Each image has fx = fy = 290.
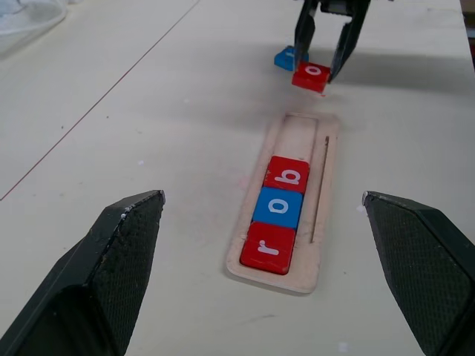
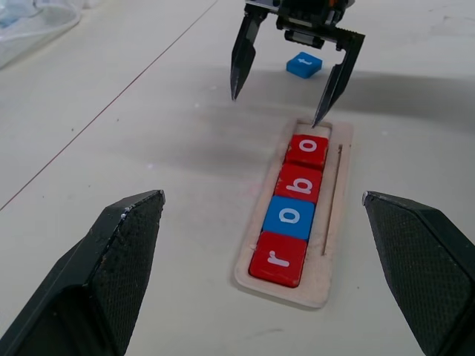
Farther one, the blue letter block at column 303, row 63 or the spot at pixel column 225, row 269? The blue letter block at column 303, row 63.
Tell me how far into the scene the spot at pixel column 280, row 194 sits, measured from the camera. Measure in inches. Around 8.2 in.
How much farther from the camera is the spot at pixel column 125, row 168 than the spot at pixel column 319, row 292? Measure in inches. Around 2.9 in.
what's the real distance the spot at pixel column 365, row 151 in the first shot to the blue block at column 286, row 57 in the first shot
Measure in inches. Around 5.7 in.
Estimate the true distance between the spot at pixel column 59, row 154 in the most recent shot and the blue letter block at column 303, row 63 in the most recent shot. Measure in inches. Around 10.1 in.
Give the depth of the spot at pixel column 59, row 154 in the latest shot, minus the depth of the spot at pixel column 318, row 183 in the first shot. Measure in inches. 1.6 in.
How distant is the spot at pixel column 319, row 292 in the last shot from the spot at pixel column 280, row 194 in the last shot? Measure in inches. Around 2.8 in.
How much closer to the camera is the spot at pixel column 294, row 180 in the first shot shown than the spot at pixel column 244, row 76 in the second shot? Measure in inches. 1.6 in.
